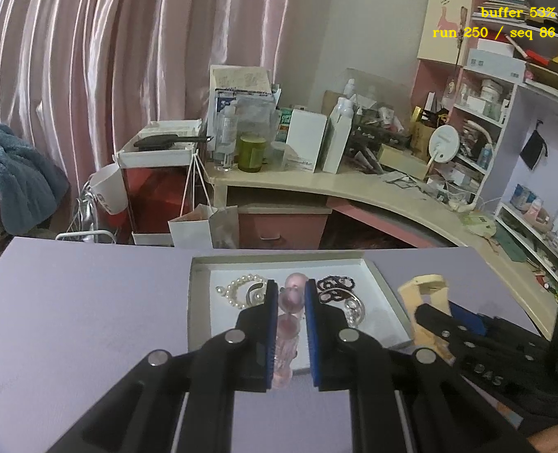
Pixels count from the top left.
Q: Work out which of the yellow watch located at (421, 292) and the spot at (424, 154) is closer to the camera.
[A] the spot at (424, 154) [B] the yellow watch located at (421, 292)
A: B
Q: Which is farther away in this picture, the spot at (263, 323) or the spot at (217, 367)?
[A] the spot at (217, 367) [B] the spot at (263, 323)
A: B
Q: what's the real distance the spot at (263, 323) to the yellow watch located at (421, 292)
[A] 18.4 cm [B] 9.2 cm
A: A
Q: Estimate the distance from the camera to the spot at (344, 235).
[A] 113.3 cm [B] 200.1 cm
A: A
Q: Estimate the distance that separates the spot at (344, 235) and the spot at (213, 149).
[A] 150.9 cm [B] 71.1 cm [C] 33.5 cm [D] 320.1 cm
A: B
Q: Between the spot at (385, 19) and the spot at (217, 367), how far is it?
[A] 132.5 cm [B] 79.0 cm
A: A
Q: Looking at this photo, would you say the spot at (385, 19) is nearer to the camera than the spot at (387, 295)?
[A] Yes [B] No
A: B
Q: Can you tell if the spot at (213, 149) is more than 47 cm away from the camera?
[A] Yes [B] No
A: A
